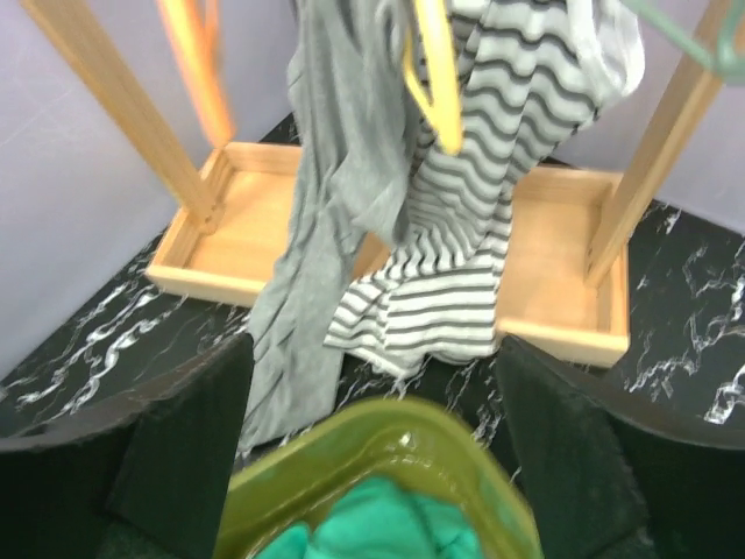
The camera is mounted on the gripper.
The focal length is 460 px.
Direction to move the gripper sideways, away from the striped cloth @ (541, 64): left.
In the photo, the striped cloth @ (541, 64) appears, relative to the green cloth @ (378, 521), more to the right.
Considering only the image's vertical axis, the way the striped cloth @ (541, 64) lies from the green cloth @ (378, 521) is up.
With the green cloth @ (378, 521) as reference, camera depth of the striped cloth @ (541, 64): closer.
